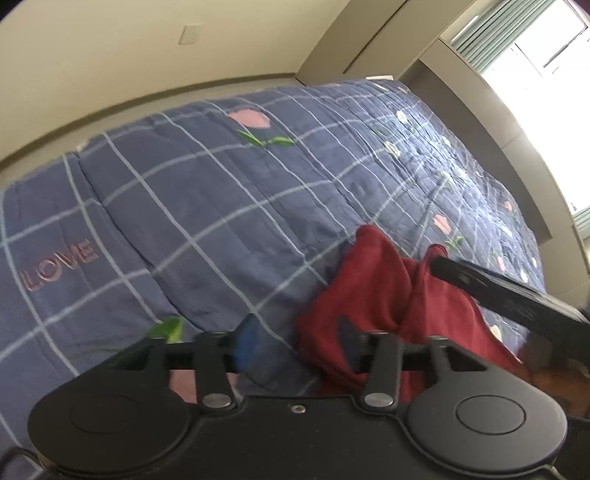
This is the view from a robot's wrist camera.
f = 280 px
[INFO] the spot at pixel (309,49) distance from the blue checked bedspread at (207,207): 1690 millimeters
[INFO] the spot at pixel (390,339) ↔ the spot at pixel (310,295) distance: 126 millimeters
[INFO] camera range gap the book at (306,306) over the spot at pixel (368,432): Not in frame
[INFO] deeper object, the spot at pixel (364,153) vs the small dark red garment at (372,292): The spot at pixel (364,153)
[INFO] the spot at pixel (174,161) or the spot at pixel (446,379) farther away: The spot at pixel (174,161)
